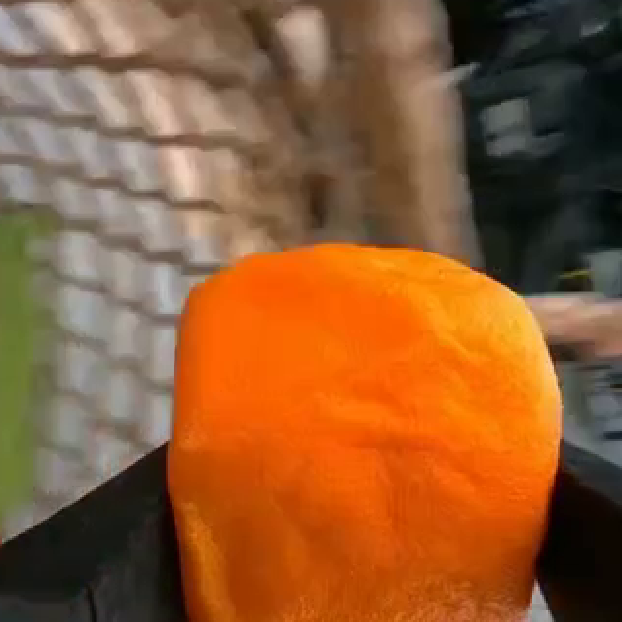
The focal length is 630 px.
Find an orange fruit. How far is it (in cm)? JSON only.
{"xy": [367, 433], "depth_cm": 8.0}
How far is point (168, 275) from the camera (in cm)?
26.6
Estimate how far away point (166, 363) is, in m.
0.269
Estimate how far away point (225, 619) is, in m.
0.081
